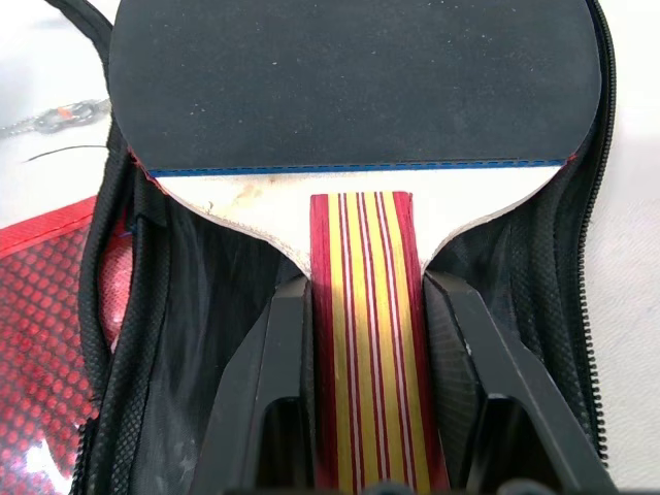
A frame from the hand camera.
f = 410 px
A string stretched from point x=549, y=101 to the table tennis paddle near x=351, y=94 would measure 5.6 centimetres.
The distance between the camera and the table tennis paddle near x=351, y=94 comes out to 11.1 centimetres.
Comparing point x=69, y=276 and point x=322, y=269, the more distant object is point x=69, y=276.
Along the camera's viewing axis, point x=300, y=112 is 10.9 centimetres out.
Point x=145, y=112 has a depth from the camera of 10.9 centimetres.
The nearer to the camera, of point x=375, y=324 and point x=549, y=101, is point x=375, y=324.
